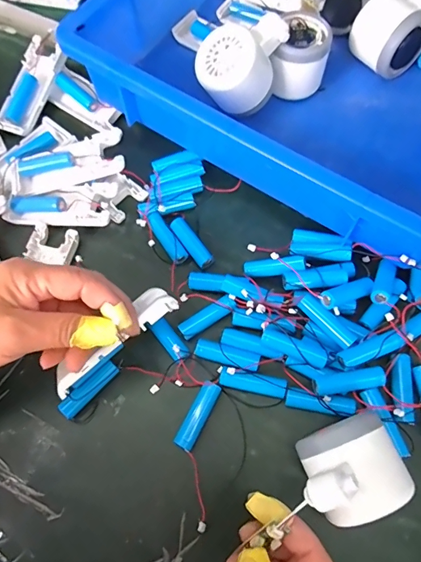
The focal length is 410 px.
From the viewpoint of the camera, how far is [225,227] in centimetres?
37.2

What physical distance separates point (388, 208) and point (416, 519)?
0.214 m

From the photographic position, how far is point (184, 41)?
0.434 meters

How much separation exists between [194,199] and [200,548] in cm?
27.6

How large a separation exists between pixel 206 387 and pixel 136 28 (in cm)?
34.9

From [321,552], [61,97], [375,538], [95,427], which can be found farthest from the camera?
[61,97]

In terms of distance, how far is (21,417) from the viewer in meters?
0.313

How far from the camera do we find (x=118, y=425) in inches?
12.15

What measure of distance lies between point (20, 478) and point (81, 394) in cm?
7.3

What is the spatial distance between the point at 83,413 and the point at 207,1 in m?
0.452

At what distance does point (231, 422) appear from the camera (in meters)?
0.303

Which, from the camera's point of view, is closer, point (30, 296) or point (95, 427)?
point (30, 296)

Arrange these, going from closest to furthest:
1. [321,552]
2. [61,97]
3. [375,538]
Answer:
[321,552]
[375,538]
[61,97]

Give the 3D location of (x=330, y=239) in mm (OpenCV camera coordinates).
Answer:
(101, -35, 340)

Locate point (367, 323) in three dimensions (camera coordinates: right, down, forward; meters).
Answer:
(0.125, 0.034, 0.318)

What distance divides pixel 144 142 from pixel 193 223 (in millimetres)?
119

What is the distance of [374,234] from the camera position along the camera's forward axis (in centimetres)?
32.3

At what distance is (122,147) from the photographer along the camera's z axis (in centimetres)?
41.2

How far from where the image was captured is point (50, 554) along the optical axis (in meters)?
0.274

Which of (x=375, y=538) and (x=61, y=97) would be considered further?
(x=61, y=97)

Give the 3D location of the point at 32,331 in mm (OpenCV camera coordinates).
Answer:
(-107, 30, 246)

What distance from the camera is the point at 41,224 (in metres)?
0.365

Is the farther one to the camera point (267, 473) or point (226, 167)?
point (226, 167)
